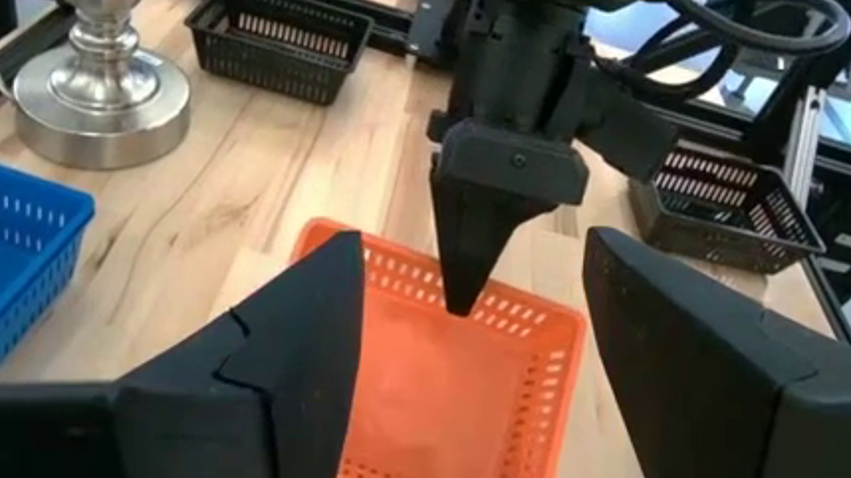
> Along the direction of approach, how far does the orange basket at (469,377) lie ahead of the tips, in centimeters?
22.2
